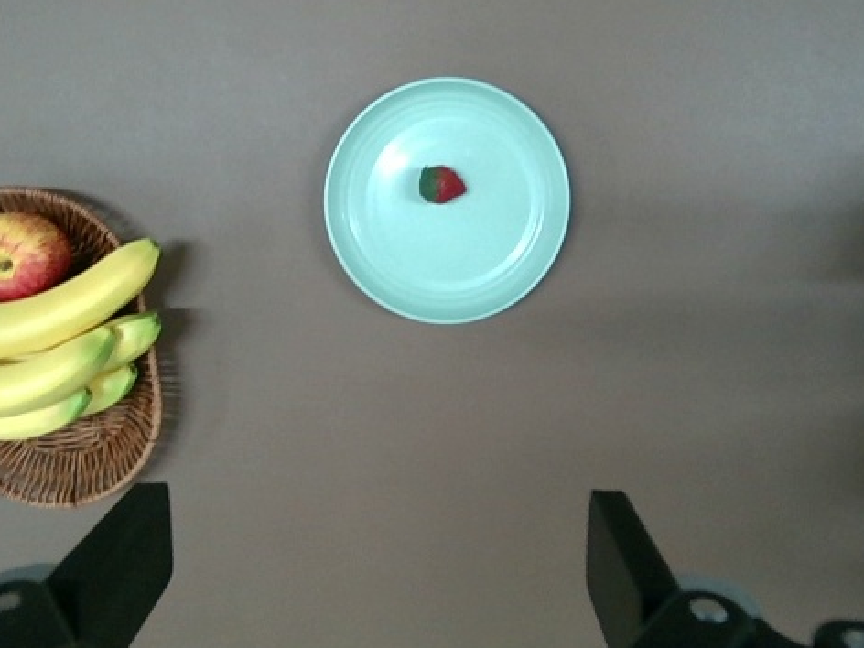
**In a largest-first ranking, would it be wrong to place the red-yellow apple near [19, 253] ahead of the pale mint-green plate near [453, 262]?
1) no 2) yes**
2

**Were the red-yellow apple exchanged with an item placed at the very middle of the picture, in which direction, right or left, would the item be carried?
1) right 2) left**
2

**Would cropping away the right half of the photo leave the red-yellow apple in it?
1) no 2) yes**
2

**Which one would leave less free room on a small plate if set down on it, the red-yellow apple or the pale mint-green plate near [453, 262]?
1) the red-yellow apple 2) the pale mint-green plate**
2

